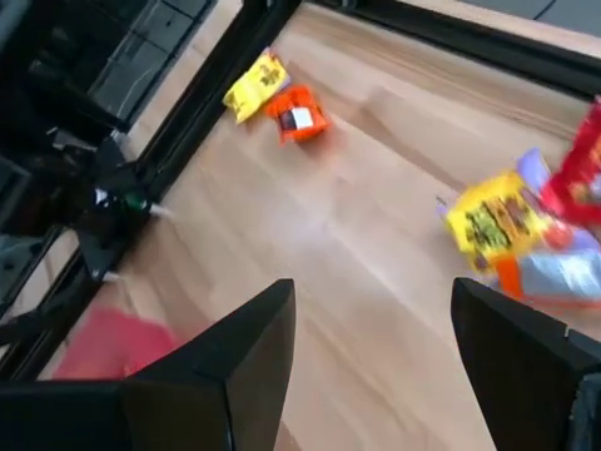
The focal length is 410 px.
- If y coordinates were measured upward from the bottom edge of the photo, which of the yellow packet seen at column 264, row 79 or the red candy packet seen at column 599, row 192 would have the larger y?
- the yellow packet
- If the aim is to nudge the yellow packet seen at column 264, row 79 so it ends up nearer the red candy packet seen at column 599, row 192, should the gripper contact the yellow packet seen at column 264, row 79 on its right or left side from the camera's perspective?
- left
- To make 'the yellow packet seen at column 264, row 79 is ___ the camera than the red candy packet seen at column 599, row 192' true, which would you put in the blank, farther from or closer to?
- farther from
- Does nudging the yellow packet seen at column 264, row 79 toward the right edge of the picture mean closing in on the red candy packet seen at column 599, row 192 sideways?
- yes
